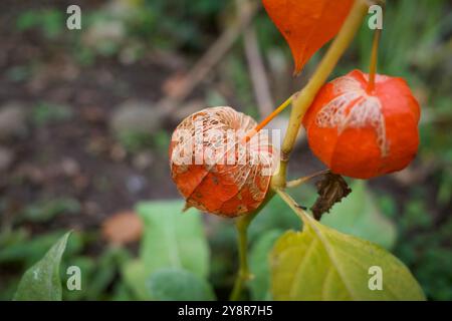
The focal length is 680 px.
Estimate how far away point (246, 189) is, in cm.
26.7
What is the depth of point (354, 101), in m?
0.251
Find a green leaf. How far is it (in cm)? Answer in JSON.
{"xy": [335, 267], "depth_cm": 27.3}
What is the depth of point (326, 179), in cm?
28.7
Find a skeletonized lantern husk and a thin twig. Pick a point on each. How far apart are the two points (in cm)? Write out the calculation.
Skeletonized lantern husk: at (221, 162), depth ≈ 26.3 cm
Thin twig: at (304, 179), depth ≈ 28.4 cm
Difference in the image plane ≈ 3.5 cm
Depth difference = 28.4 - 26.3 = 2.1 cm
Distance = √(difference in the image plane² + depth difference²) = √(3.5² + 2.1²) = 4.1 cm
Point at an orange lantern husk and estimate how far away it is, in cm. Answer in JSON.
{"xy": [364, 125], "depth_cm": 24.7}
